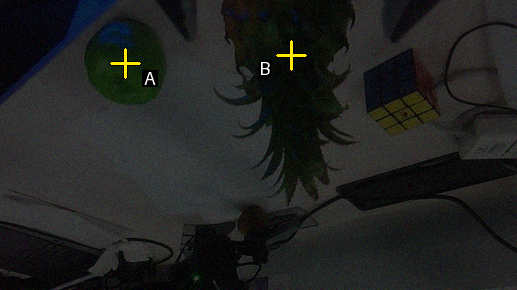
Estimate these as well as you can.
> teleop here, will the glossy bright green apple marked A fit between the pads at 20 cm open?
yes
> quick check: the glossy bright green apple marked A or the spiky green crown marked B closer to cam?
The spiky green crown is in front.
